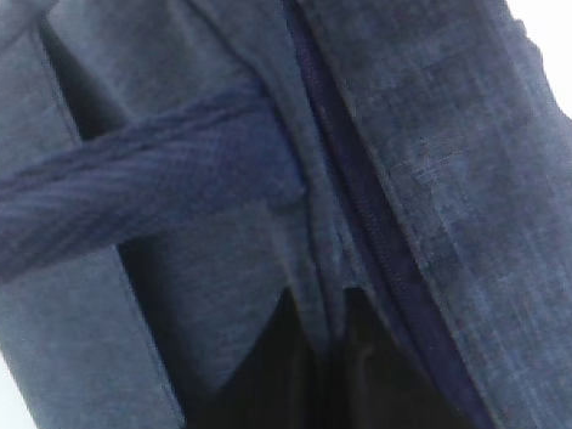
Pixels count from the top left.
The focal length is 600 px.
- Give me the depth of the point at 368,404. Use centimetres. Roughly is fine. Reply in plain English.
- From the lens, the point at 368,404 is about 8 centimetres away.
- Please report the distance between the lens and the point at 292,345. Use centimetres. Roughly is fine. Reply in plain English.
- The distance between the lens and the point at 292,345 is 9 centimetres.
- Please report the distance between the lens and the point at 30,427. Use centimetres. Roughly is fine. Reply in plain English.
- Relative to the camera, the point at 30,427 sits at a depth of 25 centimetres.
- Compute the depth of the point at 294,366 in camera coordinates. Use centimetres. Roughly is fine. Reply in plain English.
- The range from the camera to the point at 294,366 is 9 centimetres.
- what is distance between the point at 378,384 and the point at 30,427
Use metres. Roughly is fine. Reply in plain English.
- A straight line from the point at 378,384 to the point at 30,427 would be 0.21 metres long.
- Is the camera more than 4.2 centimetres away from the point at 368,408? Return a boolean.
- true
